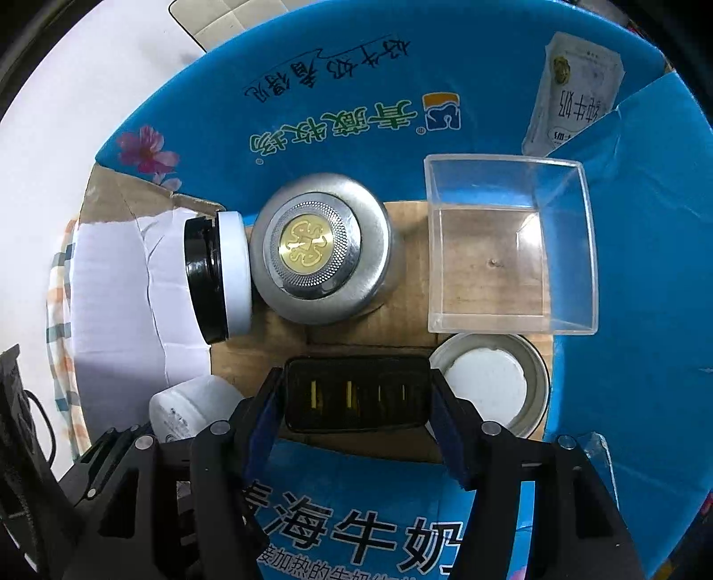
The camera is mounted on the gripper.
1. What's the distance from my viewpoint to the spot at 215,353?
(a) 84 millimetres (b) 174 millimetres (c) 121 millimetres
(b)
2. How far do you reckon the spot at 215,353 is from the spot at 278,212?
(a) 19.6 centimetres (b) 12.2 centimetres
(b)
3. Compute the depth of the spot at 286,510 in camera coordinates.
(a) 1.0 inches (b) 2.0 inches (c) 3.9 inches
(c)
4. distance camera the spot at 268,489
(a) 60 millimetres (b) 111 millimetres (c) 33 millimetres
(b)
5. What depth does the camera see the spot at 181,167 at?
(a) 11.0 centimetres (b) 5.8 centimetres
(a)
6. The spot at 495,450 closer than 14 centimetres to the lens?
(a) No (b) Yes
(b)
